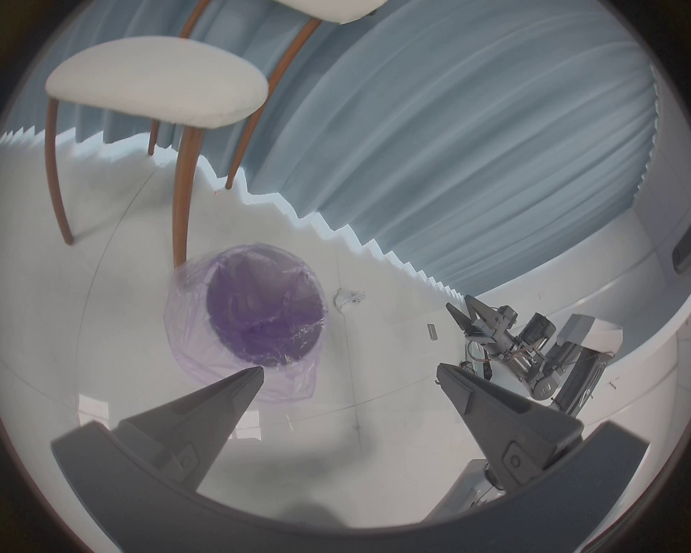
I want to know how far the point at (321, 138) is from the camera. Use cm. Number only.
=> 53.4
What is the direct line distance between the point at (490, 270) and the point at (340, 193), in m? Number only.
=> 1.615
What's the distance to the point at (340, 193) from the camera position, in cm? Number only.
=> 74.2
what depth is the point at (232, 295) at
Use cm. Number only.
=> 30.6
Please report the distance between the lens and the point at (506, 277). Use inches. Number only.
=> 66.4
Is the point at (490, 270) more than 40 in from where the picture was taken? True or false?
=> True
